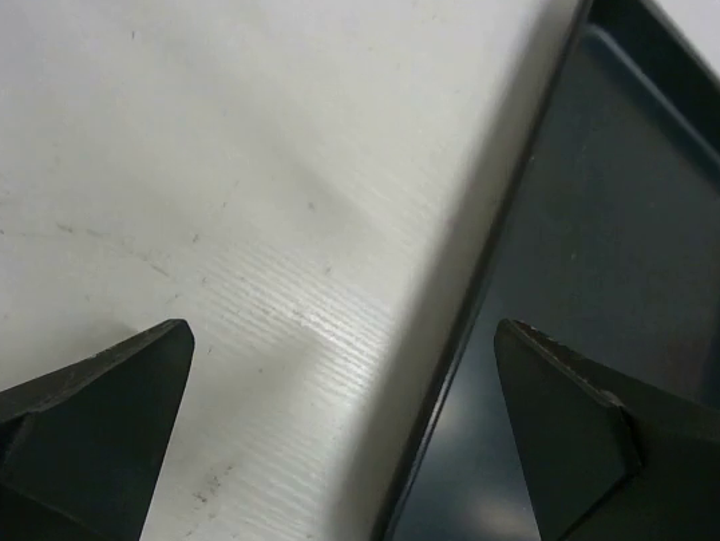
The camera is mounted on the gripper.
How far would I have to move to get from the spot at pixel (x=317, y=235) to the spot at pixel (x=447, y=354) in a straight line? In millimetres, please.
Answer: About 69 millimetres.
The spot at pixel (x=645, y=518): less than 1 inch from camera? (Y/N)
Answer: N
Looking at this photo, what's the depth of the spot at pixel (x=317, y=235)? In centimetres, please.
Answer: The camera is 20.3 centimetres from the spot at pixel (x=317, y=235).
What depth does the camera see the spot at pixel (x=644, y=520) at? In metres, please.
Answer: 0.069 metres, roughly.
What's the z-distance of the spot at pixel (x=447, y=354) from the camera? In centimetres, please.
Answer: Looks like 20.5 centimetres.
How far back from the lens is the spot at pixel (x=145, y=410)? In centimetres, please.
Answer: The depth is 12.1 centimetres.
